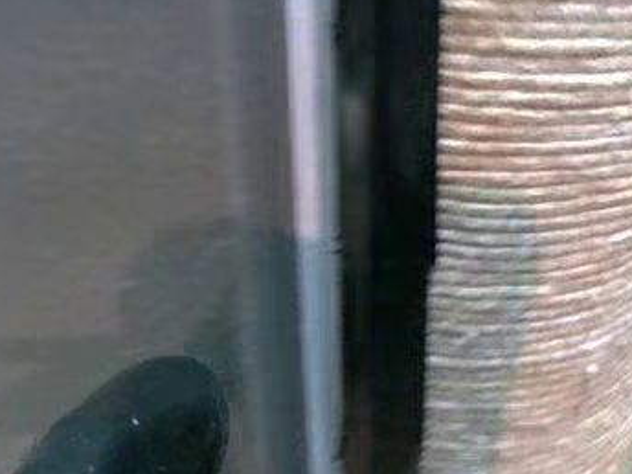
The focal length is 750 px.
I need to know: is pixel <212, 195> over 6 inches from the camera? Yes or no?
No
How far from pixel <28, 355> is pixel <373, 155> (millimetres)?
About 74 millimetres
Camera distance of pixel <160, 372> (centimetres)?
About 9.2 centimetres
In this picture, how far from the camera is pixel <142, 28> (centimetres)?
About 8.9 centimetres
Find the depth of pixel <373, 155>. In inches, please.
About 3.2 inches
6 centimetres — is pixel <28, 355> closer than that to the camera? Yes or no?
No
